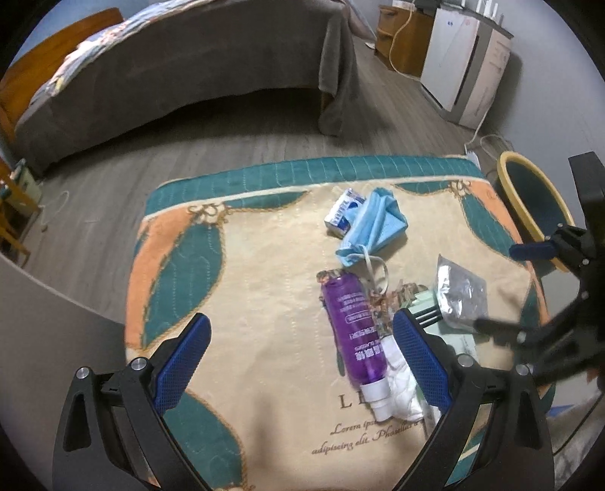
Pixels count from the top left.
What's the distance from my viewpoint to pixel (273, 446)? The depth is 13.6 cm.
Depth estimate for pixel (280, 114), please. Maybe 72.6 cm.
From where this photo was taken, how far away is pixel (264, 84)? 55.2 cm from the camera.
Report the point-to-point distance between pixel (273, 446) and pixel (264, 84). Roughly 77.2 cm in a straight line.
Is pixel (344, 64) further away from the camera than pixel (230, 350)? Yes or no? yes
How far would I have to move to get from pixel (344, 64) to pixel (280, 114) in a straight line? Roughly 31.0 cm.
